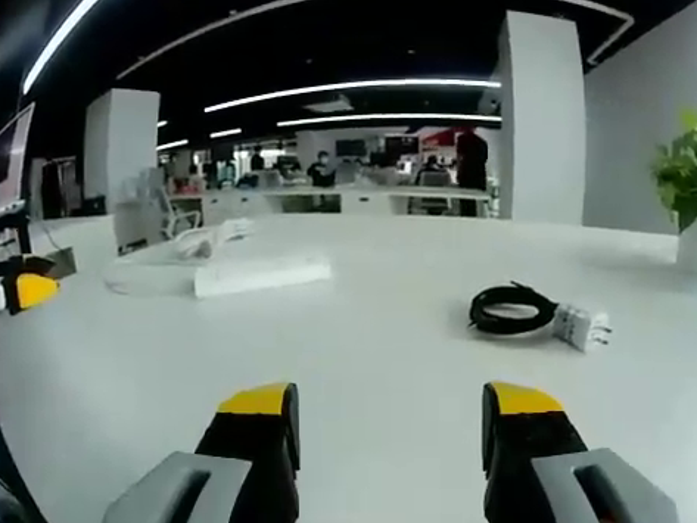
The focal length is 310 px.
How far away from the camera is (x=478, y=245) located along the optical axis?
66.4 cm

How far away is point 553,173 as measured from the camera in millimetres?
2201

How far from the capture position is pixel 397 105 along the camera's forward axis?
4.753 metres

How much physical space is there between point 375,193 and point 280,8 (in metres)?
2.227

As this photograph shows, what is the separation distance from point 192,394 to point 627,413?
1.143 ft

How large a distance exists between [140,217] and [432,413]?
4.213 m

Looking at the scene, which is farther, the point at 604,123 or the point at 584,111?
the point at 604,123

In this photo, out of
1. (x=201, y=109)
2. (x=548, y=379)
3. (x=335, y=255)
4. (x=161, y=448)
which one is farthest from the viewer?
(x=201, y=109)

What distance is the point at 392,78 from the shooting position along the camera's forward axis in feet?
13.192

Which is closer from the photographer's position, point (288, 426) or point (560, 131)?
point (288, 426)

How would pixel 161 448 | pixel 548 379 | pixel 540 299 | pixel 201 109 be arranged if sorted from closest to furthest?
1. pixel 161 448
2. pixel 548 379
3. pixel 540 299
4. pixel 201 109

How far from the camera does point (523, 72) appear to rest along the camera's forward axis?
6.557 feet

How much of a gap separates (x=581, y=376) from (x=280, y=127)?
5622 mm

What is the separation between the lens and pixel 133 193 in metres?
3.414

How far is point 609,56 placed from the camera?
187.5 centimetres

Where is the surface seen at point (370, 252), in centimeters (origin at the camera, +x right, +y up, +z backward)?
(4.4, 1.8, -62.3)

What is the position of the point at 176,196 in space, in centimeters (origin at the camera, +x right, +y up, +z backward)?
(-195.9, 69.5, -305.2)

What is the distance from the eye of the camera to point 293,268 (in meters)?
0.477

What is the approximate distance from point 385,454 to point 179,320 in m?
0.298

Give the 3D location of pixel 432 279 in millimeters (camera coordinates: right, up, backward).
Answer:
(129, -28, -465)

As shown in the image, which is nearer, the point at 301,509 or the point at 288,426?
the point at 288,426

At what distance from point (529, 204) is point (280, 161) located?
4076mm

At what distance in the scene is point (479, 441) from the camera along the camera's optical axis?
0.542 feet
